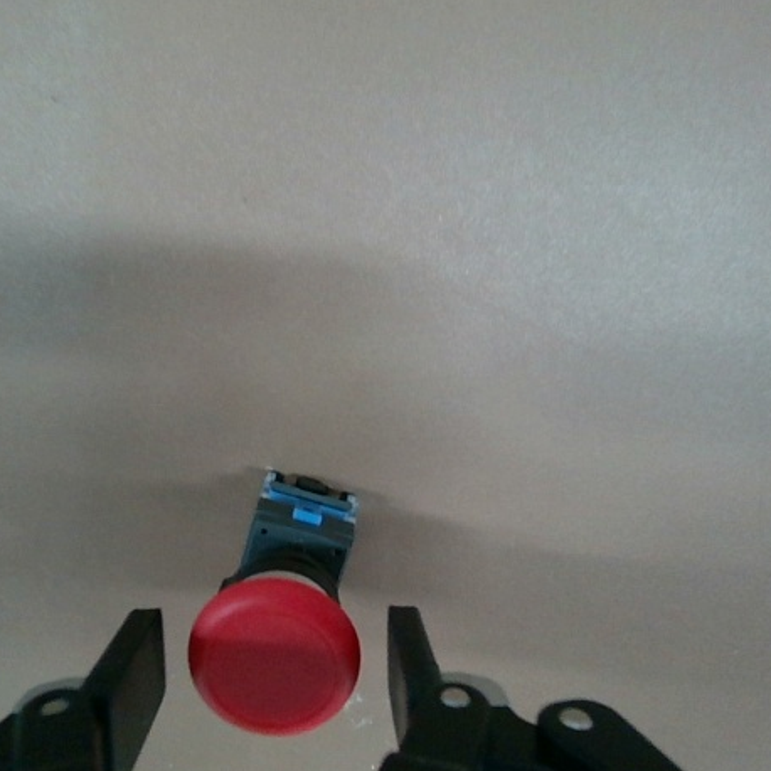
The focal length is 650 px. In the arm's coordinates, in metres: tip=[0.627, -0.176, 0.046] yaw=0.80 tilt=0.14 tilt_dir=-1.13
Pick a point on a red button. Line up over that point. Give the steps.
Red button: pixel (275, 659)
Spot straight below the gripper: (275, 641)
Gap right in the picture: about 0.003 m
Gap up in the picture: about 0.010 m (as if seen from straight overhead; perspective puts the point's pixel below the landing spot)
Picture right, in the arm's axes = (cos(yaw), sin(yaw)) = (cos(0.80), sin(0.80)) = (0.697, 0.717)
Picture up, in the arm's axes = (-sin(yaw), cos(yaw)) = (-0.717, 0.697)
Move = gap right * picture right + gap up * picture up = 0.003 * (0.697, 0.717) + 0.010 * (-0.717, 0.697) = (-0.005, 0.009) m
Target = tip + move = (0.627, -0.176) + (-0.005, 0.009) = (0.622, -0.167) m
Length of the move = sqrt((-0.005)^2 + 0.009^2) = 0.010 m
Lined up before the move (within 0.02 m)? 0.010 < 0.02, so yes
